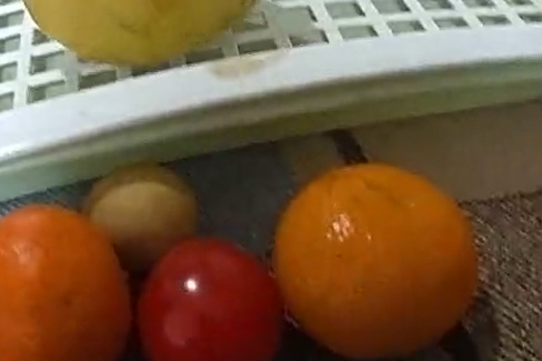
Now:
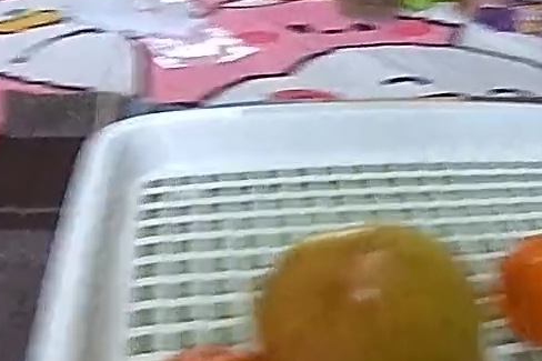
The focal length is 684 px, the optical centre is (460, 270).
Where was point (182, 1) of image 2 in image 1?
out of view
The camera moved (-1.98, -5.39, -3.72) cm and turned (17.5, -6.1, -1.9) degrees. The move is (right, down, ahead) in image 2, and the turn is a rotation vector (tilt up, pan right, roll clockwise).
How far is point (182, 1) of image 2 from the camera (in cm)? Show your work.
In image 1: out of view, so can't triangulate
Estimated depth ≈ 65.3 cm
